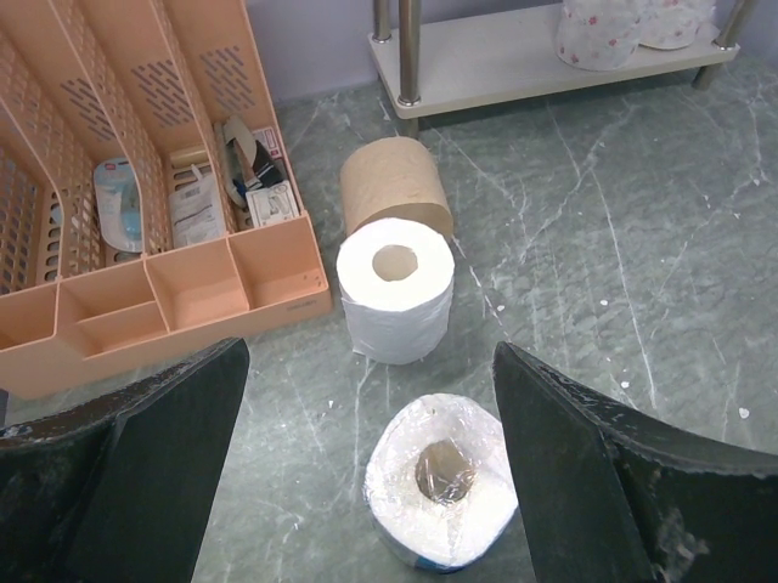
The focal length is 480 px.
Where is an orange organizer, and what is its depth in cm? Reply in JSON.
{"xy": [106, 79], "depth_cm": 50.4}
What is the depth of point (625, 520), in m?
0.063
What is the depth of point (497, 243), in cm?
56.4
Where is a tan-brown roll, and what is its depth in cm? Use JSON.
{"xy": [390, 179], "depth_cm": 48.4}
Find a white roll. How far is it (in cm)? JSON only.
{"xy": [395, 264], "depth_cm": 43.9}
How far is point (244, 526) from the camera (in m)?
0.404
